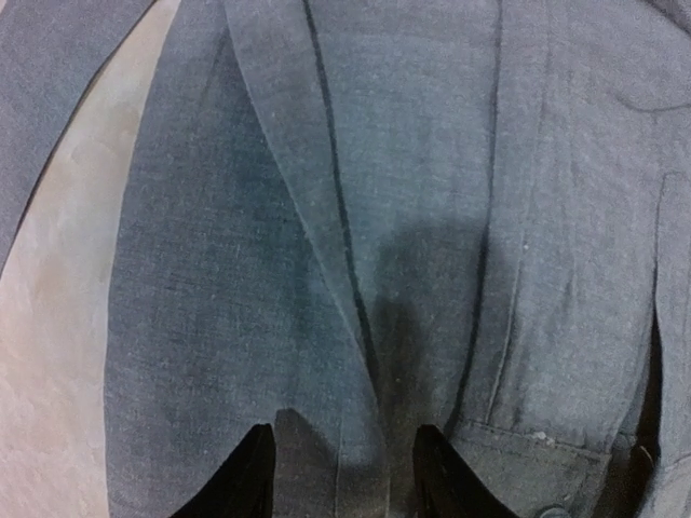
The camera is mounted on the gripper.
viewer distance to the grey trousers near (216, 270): 10.4 centimetres
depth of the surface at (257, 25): 9.9 centimetres
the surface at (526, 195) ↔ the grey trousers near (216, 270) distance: 9.4 centimetres
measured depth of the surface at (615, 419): 9.1 centimetres
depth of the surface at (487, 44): 9.8 centimetres
